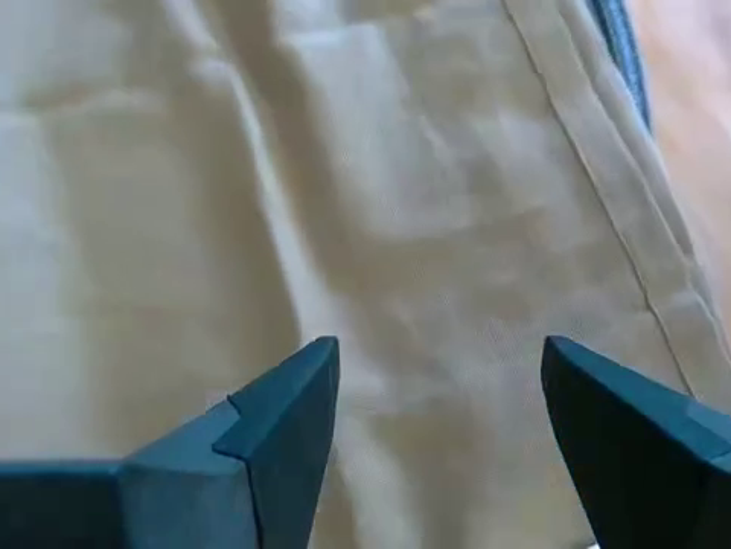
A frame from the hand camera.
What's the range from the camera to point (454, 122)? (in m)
0.155 m
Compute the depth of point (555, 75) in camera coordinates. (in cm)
15.7 cm
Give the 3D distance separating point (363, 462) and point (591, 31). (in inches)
6.2 in
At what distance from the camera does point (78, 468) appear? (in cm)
3.5 cm
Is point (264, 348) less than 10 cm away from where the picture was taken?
no
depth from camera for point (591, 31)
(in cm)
16.0 cm
